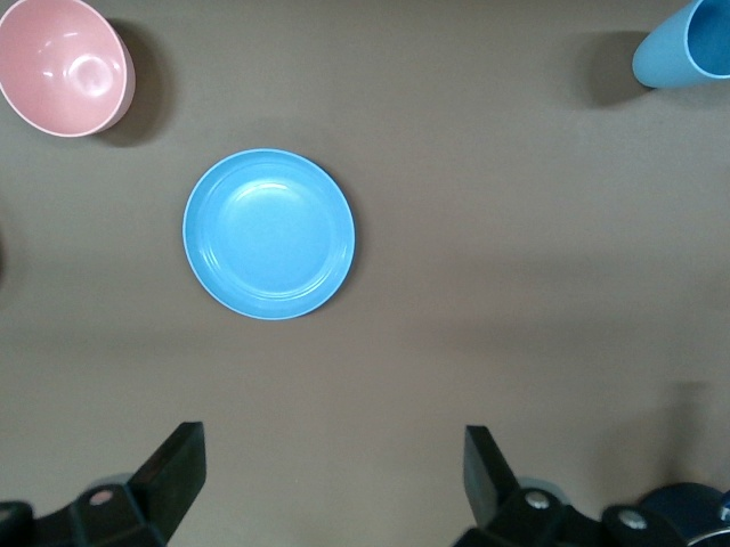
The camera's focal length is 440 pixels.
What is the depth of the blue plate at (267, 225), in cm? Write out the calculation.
True span ~ 19.7 cm
Edge pixels: (268, 149), (268, 319)
Span in pixels = 319 - 149 = 170 px
Distance = focal length * true span / span in pixels = 440 * 19.7 / 170 = 51.0 cm
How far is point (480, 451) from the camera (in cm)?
12.7
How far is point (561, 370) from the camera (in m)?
0.552
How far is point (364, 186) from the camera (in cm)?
50.9
